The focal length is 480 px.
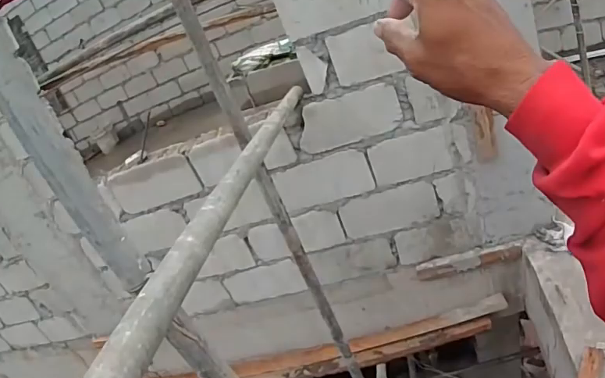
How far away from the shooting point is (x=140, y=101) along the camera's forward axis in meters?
5.504

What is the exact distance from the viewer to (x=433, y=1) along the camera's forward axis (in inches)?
10.68

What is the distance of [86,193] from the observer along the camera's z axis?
0.539m

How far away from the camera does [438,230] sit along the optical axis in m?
2.015

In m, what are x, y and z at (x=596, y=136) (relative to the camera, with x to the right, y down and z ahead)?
(0.158, -0.032, 0.223)

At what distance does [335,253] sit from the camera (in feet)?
7.064

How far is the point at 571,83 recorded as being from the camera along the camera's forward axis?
24.4 centimetres

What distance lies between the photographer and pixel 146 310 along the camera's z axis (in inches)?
17.99

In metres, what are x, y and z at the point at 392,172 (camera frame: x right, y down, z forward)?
(0.352, -0.065, 1.853)

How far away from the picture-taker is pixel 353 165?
1.851 meters

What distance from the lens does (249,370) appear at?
2477 millimetres
